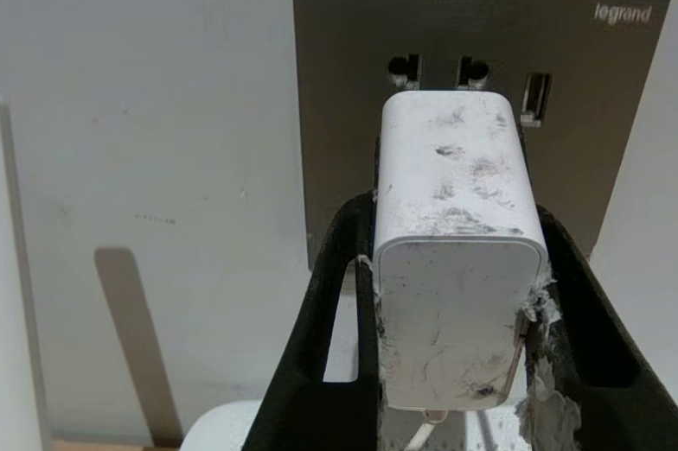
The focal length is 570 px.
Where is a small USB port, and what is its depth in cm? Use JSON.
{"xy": [536, 95], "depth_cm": 14.6}
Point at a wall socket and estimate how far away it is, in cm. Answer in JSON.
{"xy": [536, 36], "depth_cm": 13.8}
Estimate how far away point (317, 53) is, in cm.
14.1
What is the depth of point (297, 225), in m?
0.172
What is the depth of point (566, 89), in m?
0.145
